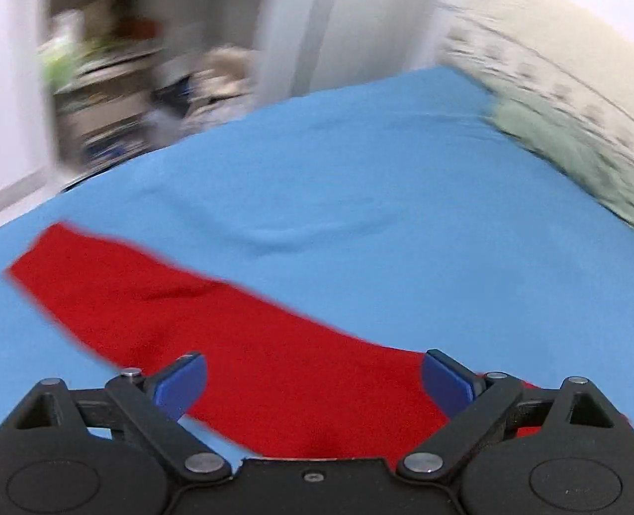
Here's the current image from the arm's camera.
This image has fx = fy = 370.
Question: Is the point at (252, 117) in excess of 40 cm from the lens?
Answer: yes

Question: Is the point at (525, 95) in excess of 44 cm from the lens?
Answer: yes

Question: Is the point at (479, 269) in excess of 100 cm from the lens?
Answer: no

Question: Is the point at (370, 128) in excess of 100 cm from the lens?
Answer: no

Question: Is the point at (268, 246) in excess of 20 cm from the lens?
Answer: yes

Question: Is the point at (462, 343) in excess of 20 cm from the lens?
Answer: yes

